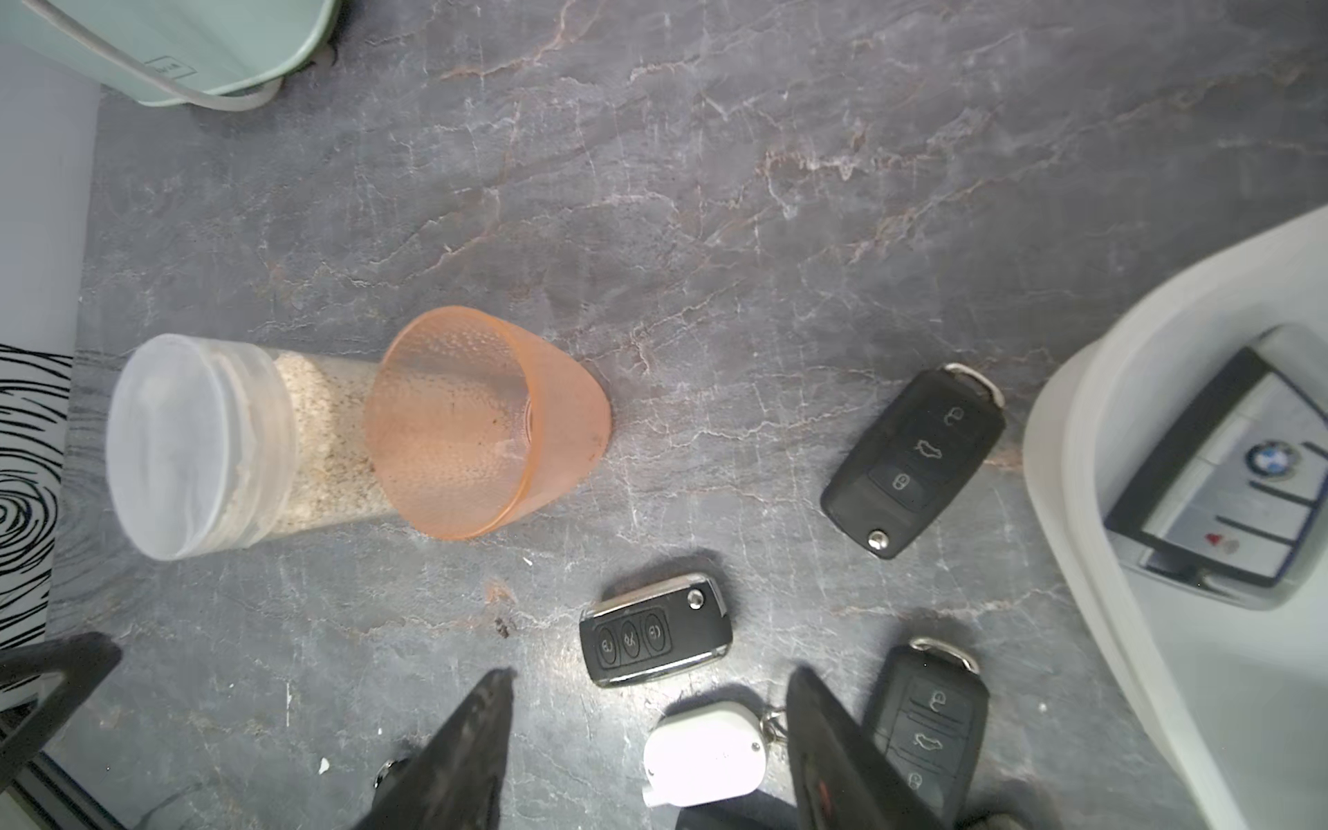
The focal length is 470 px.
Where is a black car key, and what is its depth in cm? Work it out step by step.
Location: (915, 459)
Endpoints: (849, 535), (984, 377)
Span in pixels = √((984 − 849)² + (535 − 377)²) = 208 px
Physical span ≈ 7.2 cm
Distance from the camera = focal length × physical span ÷ span in pixels = 470 × 7.2 ÷ 208 = 16.3 cm
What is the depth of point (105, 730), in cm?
37.8
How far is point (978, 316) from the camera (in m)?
0.170
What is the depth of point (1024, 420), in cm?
16.5
